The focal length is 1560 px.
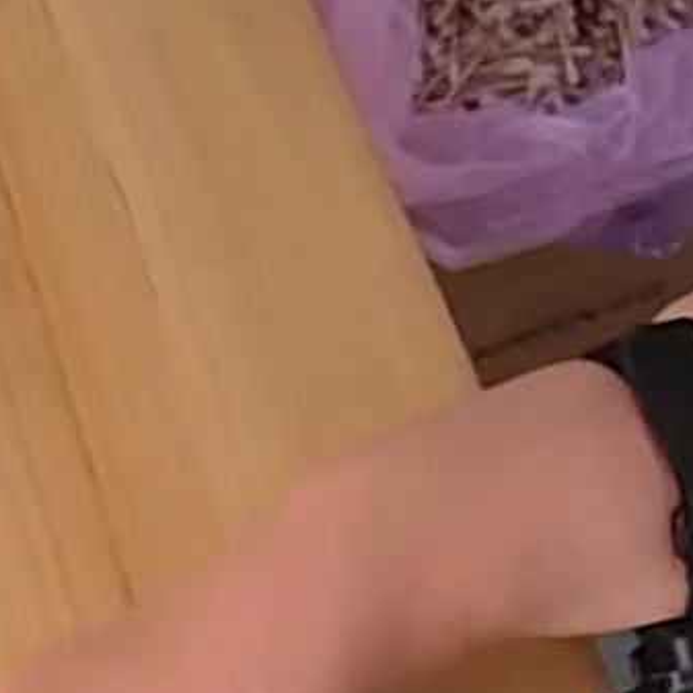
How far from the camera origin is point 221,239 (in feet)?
1.69

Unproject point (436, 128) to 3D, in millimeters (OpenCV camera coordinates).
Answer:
(34, -83, 589)

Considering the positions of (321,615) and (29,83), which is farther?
(29,83)

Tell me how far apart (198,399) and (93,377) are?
0.03 m

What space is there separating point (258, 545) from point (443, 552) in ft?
0.14

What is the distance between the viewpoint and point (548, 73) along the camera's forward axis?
0.69 metres

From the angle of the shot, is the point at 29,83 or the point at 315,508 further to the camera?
the point at 29,83

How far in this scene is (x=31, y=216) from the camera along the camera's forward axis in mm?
518

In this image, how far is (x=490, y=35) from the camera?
0.69 m

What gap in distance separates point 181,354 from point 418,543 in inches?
6.54

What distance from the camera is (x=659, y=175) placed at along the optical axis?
0.62 metres

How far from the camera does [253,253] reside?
1.677 feet

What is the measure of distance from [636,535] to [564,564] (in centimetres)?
1.8

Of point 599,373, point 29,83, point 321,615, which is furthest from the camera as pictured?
point 29,83

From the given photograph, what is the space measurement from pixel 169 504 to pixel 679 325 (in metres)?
0.17

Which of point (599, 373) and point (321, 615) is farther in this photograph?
point (599, 373)

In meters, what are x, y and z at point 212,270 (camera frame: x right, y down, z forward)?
(-0.044, -0.025, 0.508)

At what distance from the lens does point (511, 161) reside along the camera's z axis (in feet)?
1.92

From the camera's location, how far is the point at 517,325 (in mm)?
768

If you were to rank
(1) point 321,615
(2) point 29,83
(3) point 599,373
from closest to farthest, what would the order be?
(1) point 321,615, (3) point 599,373, (2) point 29,83

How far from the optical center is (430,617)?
0.34m

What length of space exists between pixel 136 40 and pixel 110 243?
0.283 ft

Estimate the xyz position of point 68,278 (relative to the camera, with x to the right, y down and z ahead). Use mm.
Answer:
(-90, -22, 504)
